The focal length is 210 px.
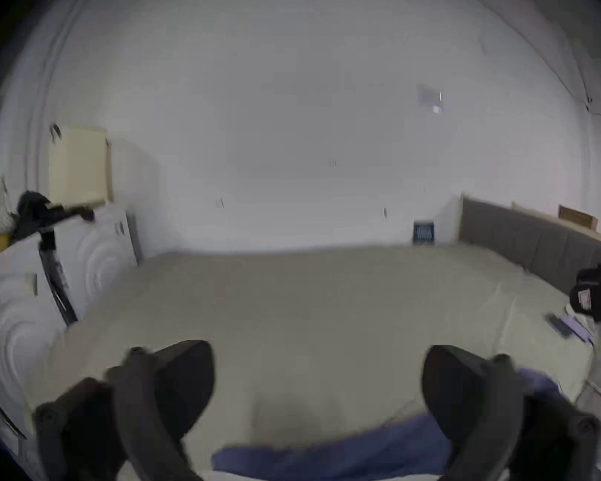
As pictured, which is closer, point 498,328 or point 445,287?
point 498,328

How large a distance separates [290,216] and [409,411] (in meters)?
1.038

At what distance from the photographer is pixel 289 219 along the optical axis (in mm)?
1167

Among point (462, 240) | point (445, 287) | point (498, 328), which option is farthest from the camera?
point (462, 240)

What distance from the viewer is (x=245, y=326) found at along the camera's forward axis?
51.4cm

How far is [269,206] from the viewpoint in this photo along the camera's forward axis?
1.147 meters

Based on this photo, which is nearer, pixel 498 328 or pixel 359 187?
pixel 498 328

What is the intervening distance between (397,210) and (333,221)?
41.0 centimetres

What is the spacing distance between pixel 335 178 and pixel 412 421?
1108 millimetres

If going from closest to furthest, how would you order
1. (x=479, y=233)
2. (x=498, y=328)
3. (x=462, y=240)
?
1. (x=498, y=328)
2. (x=479, y=233)
3. (x=462, y=240)

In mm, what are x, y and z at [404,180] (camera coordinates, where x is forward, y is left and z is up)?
(1141, -621, 371)

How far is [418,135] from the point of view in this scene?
106.8 centimetres

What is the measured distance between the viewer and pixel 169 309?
22.43 inches

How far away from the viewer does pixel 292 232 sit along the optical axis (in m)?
1.185

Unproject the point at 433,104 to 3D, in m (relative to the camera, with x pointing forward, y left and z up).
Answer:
(1.009, -0.847, 0.916)

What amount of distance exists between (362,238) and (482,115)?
55.54 inches

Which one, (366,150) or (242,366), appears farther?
(366,150)

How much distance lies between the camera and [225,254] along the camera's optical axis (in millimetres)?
1158

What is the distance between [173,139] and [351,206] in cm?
112.3

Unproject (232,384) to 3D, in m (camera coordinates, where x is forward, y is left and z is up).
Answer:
(0.338, 0.141, -0.279)

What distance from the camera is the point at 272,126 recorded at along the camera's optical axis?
1.036 m

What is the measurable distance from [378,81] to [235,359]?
1.469m

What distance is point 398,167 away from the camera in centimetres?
112.0
